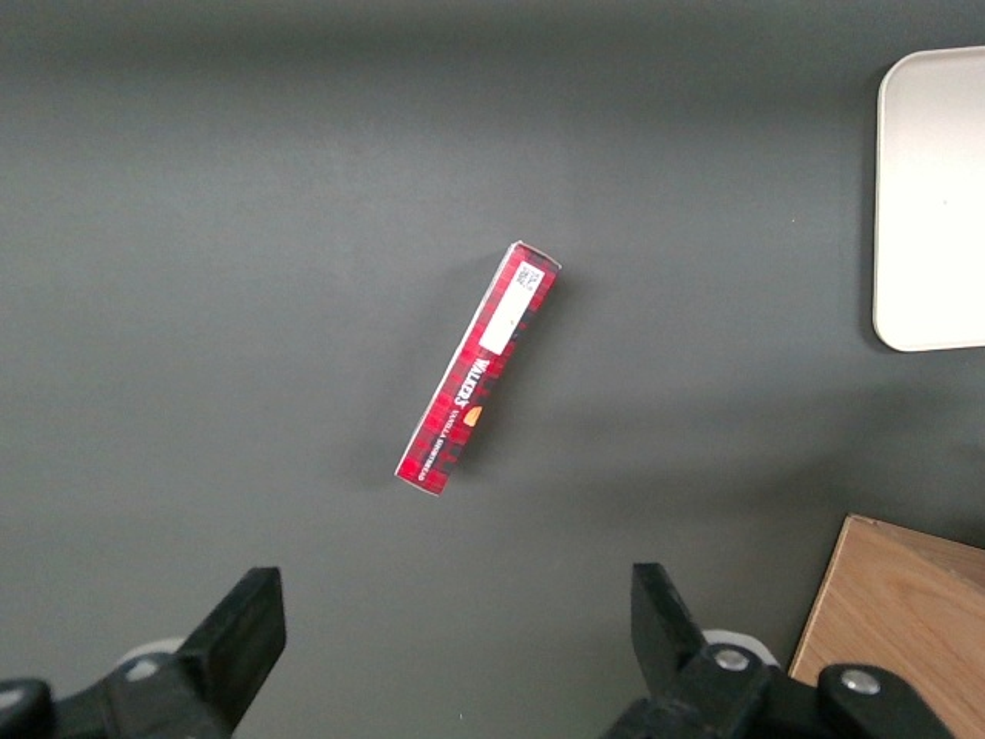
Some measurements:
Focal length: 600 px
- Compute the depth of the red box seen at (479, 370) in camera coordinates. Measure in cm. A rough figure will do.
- It's roughly 48 centimeters from the lens.
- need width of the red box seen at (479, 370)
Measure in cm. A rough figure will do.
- Roughly 4 centimeters.
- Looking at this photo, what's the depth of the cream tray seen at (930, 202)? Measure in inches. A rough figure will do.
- Its depth is about 22 inches.
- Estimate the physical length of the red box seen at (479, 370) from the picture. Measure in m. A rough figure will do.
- That's around 0.22 meters.
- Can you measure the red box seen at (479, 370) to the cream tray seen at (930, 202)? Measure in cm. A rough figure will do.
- Estimated: 45 centimeters.
